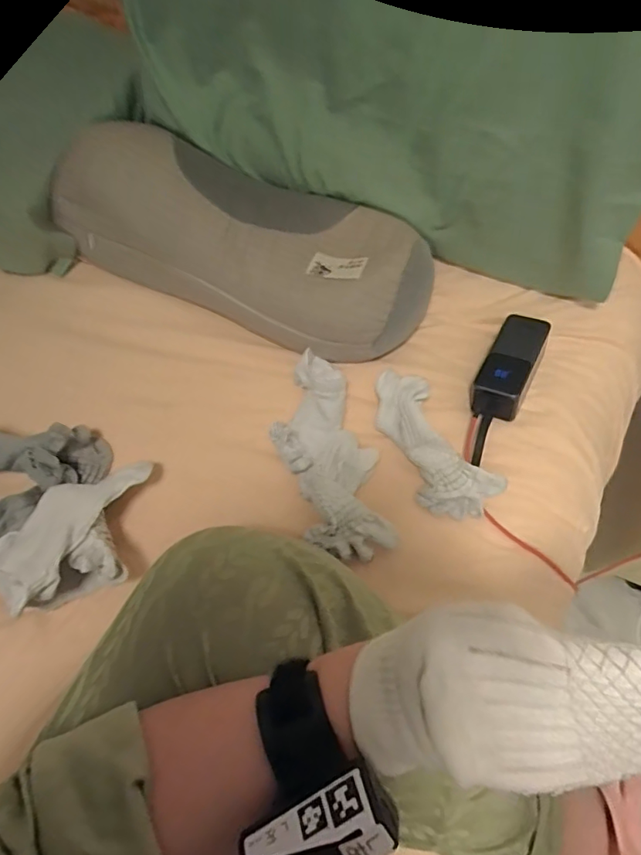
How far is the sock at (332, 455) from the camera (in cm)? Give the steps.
Edge pixels: (297, 363), (368, 561)
Physical span ~ 22.6 cm
Apparent span = sqrt((368 - 297)**2 + (561 - 363)**2) = 210 px
Focal length ~ 500 px
Distance from the camera = focal length * physical span / apparent span = 500 * 22.6 / 210 = 53.8 cm
